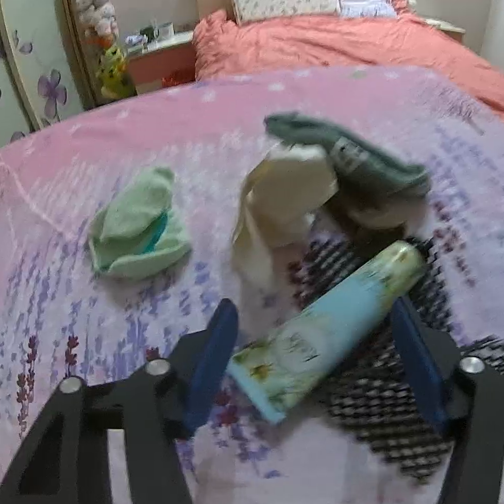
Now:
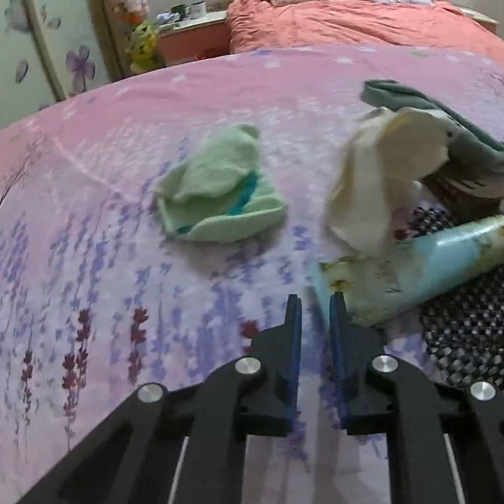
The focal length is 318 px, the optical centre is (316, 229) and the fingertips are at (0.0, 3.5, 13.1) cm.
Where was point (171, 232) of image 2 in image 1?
[97, 269]
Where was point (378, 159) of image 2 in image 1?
[254, 200]
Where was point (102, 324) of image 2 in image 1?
[45, 349]
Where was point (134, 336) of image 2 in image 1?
[68, 359]
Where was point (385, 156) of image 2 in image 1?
[259, 197]
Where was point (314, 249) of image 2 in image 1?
[210, 283]
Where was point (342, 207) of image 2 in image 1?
[242, 242]
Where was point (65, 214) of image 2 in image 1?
[20, 251]
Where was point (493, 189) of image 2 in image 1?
[394, 215]
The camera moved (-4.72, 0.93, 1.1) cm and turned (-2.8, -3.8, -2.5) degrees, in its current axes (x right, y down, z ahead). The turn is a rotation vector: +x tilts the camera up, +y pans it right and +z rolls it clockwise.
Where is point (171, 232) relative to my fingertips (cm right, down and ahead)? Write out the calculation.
Same point in image 1: (97, 269)
Lens distortion: too large to triangulate
Estimated depth ~ 16.3 cm
Right of the camera ~ -8.0 cm
Down from the camera ~ 0.2 cm
From the fingertips = (right, down, depth) - fingertips = (-8.0, 0.2, 16.3) - (0.0, 3.5, 13.1) = (-8.0, -3.3, 3.2) cm
Between the fingers? no
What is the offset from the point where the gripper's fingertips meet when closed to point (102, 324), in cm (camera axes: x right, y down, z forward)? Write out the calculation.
Same point in image 1: (45, 349)
Lens distortion: too large to triangulate
Estimated depth ~ 13.2 cm
Right of the camera ~ -11.1 cm
Down from the camera ~ 5.0 cm
From the fingertips = (right, down, depth) - fingertips = (-11.1, 5.0, 13.2) - (0.0, 3.5, 13.1) = (-11.1, 1.5, 0.1) cm
Between the fingers? no
